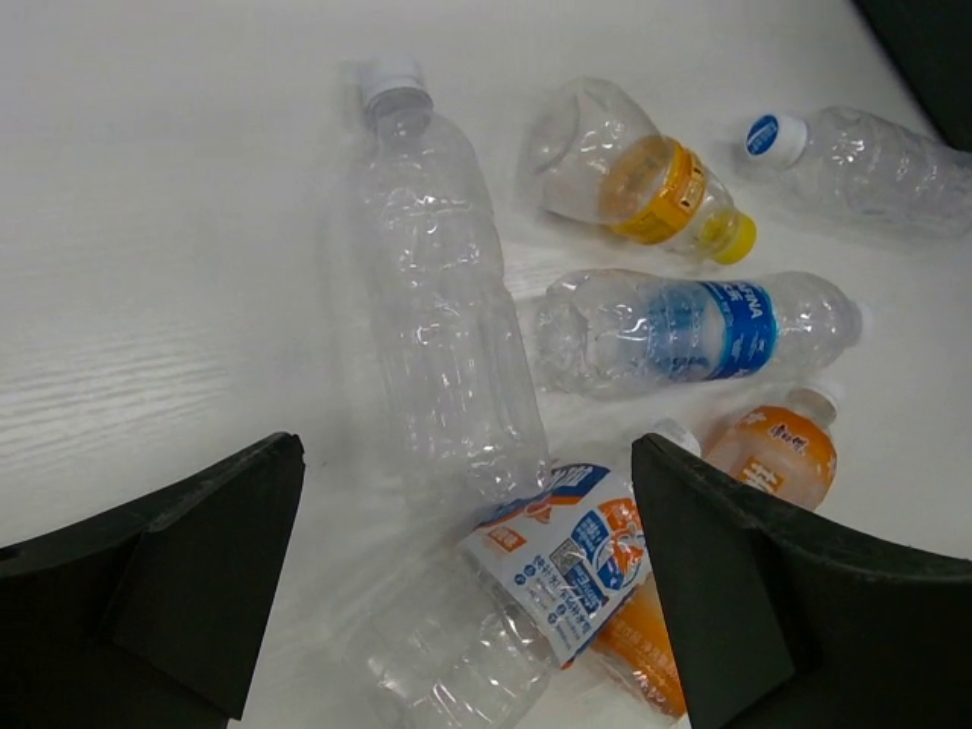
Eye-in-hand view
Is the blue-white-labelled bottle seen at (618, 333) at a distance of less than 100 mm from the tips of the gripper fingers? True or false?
false
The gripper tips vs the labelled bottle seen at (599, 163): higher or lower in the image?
lower
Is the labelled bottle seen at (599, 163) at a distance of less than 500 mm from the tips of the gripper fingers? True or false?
true
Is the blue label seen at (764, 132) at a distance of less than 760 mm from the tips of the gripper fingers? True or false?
true
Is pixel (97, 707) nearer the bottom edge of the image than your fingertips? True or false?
true
